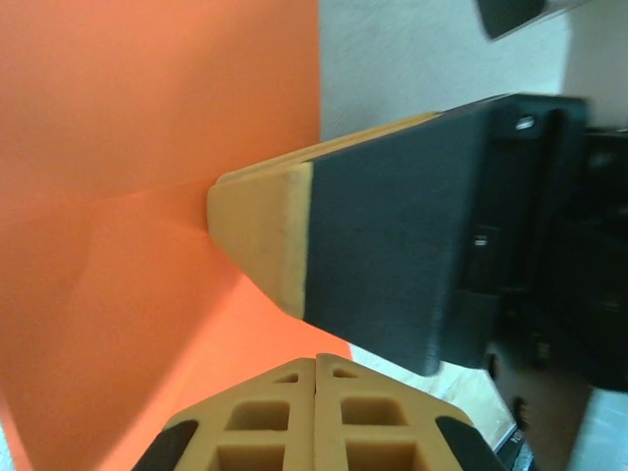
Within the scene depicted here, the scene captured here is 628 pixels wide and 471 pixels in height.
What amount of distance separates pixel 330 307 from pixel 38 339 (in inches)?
2.70

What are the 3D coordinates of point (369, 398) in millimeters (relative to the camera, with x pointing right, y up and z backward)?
(11, -31, -71)

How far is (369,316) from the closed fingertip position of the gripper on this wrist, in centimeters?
2.2

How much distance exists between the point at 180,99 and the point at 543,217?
0.089 metres

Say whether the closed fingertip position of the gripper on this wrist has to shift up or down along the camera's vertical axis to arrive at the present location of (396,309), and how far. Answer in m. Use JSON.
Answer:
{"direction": "up", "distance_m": 0.018}

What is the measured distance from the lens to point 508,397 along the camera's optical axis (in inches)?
3.29

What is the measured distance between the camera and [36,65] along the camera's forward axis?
0.078 meters

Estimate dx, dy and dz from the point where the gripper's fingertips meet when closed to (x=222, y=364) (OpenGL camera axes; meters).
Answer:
(-0.029, -0.008, -0.030)

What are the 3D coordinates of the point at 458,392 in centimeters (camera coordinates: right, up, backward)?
(9.8, -10.5, -24.9)

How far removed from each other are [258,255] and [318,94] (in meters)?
0.063

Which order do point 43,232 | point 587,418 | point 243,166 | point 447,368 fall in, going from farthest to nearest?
point 447,368
point 243,166
point 43,232
point 587,418

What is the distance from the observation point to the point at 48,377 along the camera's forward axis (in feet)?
0.301

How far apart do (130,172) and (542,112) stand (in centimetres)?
9.2

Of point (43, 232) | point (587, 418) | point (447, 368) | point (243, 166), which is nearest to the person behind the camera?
point (587, 418)

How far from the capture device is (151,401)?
0.363ft

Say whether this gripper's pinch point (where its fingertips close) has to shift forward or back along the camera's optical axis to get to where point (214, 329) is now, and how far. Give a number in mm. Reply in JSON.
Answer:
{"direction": "forward", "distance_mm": 25}

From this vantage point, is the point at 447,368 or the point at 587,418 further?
the point at 447,368

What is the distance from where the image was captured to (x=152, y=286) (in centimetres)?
10.3

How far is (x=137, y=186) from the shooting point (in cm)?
9.6

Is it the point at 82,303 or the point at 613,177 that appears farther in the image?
the point at 82,303

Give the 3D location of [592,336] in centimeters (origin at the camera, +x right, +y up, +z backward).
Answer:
(4.9, -1.8, -6.5)

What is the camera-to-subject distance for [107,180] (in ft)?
0.298

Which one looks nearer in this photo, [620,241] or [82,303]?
[620,241]

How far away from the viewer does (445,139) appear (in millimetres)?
72

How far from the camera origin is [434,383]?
223 mm

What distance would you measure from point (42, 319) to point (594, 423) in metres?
0.112

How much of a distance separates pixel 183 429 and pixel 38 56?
0.257 feet
